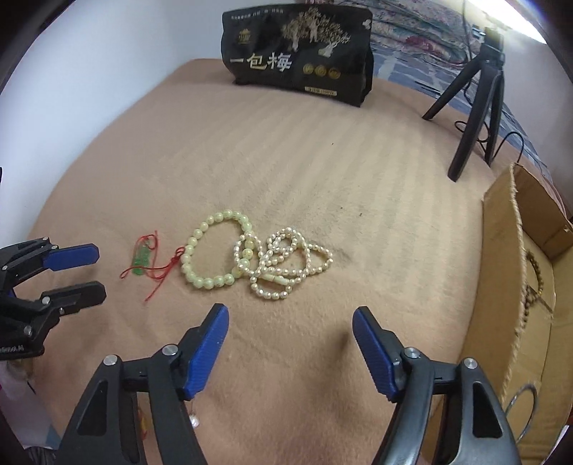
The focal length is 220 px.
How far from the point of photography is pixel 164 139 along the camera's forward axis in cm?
23.0

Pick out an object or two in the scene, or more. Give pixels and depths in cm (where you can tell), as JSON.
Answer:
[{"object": "ring-light tripod", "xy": [480, 104]}, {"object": "cardboard box", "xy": [509, 272]}, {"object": "blanket", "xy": [322, 161], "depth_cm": 19.1}, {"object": "black snack bag", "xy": [297, 54]}, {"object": "tangled pearl strand", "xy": [283, 267]}, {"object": "pale green bead bracelet", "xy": [211, 250]}]

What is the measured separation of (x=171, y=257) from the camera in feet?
0.507

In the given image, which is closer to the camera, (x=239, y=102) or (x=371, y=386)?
(x=371, y=386)

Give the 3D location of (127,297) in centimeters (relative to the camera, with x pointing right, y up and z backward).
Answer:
(-13.1, -4.0, -14.1)

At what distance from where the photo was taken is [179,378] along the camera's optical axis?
0.061 meters

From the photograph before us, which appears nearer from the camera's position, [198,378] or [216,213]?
[198,378]

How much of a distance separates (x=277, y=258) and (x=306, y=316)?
0.043 m

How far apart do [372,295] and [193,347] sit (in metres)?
0.111

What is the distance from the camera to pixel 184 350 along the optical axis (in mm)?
74

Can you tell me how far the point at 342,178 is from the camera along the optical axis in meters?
0.181

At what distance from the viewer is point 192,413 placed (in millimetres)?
104

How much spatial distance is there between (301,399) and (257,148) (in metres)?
0.216

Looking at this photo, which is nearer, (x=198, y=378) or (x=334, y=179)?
(x=198, y=378)

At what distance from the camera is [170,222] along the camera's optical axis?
0.555 ft

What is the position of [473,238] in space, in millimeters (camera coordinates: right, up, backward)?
(171, 10, -150)

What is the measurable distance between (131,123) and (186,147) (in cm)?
20.3

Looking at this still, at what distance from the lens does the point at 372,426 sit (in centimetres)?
9.6
